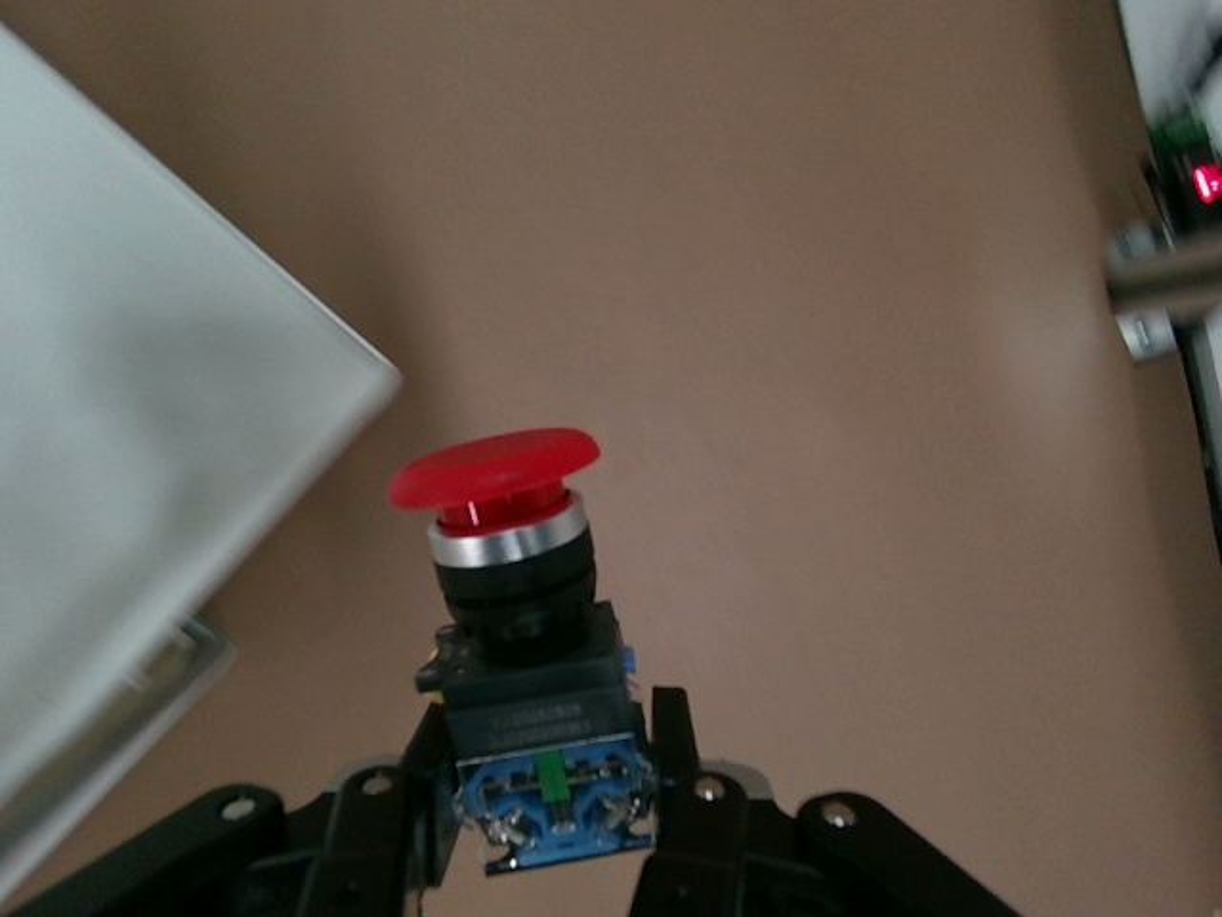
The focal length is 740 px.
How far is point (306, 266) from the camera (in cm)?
39.5
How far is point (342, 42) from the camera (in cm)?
38.8
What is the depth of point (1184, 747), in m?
0.497
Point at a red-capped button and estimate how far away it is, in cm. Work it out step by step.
Position in the image: (499, 482)
Edges: (395, 504), (590, 463)
Size in the image = √((590 - 395)² + (504 - 463)²) = 199 px
Real size ≈ 3.7 cm
Depth = focal length · real size / size in the image = 740 · 3.7 / 199 = 13.8 cm
